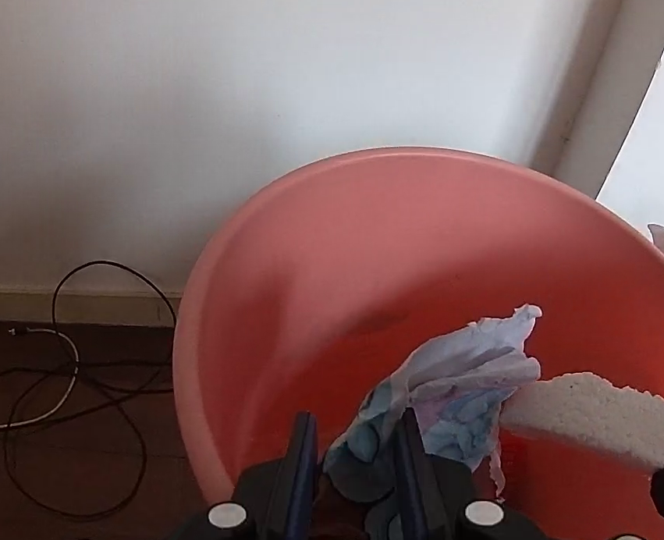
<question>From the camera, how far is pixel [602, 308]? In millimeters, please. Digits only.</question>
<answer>220</answer>
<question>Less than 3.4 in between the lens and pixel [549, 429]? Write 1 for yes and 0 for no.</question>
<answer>0</answer>
